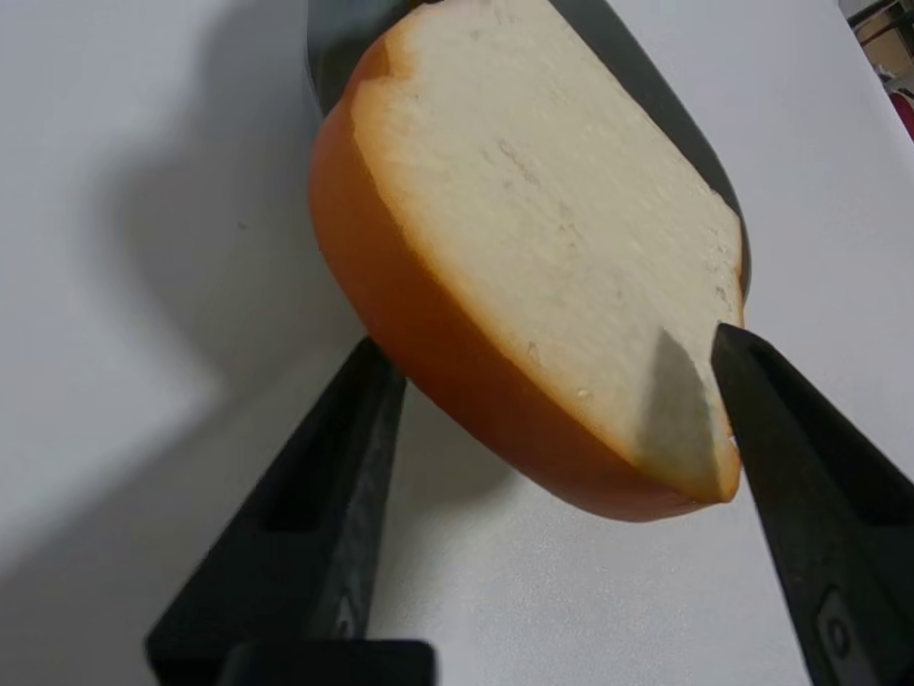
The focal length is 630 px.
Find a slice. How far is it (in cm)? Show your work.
Pixel: (547, 246)
Opposite edges: (362, 58), (738, 483)
Apparent size = √((738 - 362)² + (483 - 58)²) = 567 px
Real size ≈ 10.0 cm
Depth = focal length × real size / apparent size = 630 × 10.0 / 567 = 11.1 cm
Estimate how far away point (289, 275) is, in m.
0.130
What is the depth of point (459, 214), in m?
0.097
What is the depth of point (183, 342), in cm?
11.3
